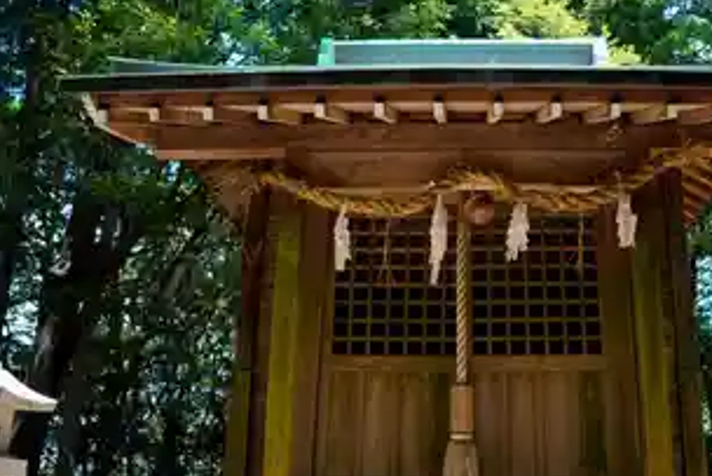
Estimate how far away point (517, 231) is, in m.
5.727
